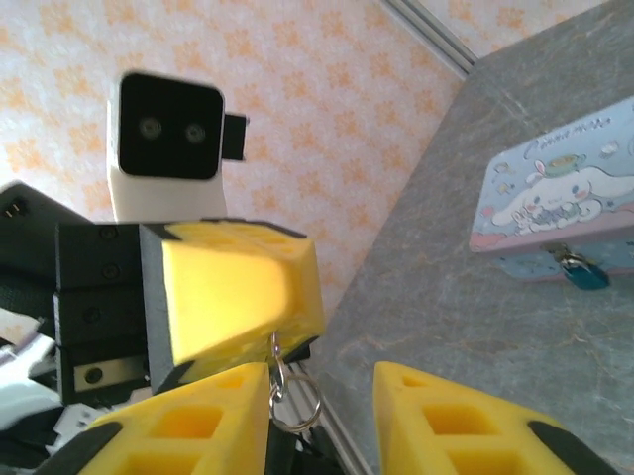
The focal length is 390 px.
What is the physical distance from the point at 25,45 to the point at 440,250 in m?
0.712

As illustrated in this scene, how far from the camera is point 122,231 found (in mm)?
148

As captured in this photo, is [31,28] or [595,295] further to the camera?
[31,28]

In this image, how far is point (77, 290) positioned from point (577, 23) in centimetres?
71.5

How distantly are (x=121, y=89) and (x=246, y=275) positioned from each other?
102 mm

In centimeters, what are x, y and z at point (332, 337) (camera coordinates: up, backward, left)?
(-19.0, -70.9, -2.1)

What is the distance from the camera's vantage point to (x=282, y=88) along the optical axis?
0.731 m

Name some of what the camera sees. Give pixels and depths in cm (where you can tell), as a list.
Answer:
- key ring (294,404)
- cartoon tin (554,198): 34.0 cm
- padlock (584,274): 33.7 cm

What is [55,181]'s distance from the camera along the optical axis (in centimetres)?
63.0

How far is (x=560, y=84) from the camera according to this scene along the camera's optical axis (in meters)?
0.529

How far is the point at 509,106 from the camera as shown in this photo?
604 millimetres

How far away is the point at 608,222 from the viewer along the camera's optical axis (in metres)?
0.286

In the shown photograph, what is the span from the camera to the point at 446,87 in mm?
836

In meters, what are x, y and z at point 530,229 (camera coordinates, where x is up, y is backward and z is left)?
(0.005, -0.346, -0.188)

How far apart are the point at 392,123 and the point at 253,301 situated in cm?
77.2

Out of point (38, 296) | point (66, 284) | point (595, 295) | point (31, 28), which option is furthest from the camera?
point (31, 28)

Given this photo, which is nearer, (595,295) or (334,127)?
(595,295)

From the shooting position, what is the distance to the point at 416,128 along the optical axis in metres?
0.824
